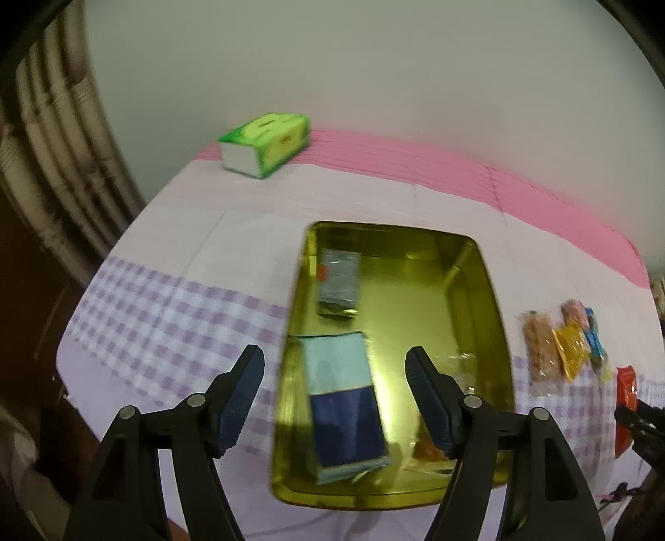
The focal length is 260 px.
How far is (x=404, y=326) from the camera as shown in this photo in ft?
0.76

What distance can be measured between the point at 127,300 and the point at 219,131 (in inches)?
18.31

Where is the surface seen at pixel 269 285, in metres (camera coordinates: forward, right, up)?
(0.250, -0.063, -0.004)

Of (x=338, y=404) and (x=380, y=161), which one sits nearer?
(x=338, y=404)

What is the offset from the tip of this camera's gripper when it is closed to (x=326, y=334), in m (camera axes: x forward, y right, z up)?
(0.078, -0.005, -0.009)

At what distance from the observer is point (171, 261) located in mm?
266

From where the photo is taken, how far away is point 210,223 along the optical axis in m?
0.30

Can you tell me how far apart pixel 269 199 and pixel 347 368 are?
0.806ft

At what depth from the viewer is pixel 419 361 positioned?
0.10 meters

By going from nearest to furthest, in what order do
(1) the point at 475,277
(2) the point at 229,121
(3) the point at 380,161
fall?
(1) the point at 475,277, (3) the point at 380,161, (2) the point at 229,121

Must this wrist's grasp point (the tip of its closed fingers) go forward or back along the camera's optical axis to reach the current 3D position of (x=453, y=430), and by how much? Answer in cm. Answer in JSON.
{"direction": "back", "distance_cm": 6.8}

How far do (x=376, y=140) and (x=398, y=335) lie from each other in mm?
378

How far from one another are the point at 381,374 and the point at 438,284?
0.375 ft

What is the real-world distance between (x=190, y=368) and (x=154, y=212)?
271 millimetres

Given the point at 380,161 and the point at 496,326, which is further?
the point at 380,161

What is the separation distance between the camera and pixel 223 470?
151 millimetres

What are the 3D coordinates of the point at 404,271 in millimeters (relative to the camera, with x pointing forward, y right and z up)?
(263, 75, 11)

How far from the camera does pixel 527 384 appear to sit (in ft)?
0.62

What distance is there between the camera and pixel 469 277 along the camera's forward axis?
24.2 centimetres

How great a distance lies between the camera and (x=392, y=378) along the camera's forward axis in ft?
0.67

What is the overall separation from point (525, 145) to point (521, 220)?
175 mm

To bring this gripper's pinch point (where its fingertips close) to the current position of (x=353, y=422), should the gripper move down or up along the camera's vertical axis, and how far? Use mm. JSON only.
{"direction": "down", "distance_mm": 68}

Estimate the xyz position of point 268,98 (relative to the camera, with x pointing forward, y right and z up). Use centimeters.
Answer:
(41.3, -13.3, 37.6)

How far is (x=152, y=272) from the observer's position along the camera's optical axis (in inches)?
10.12

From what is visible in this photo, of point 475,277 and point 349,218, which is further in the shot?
point 349,218

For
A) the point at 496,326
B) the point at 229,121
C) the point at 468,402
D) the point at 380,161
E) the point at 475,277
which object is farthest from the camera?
the point at 229,121

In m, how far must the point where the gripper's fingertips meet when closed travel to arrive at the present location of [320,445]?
0.09
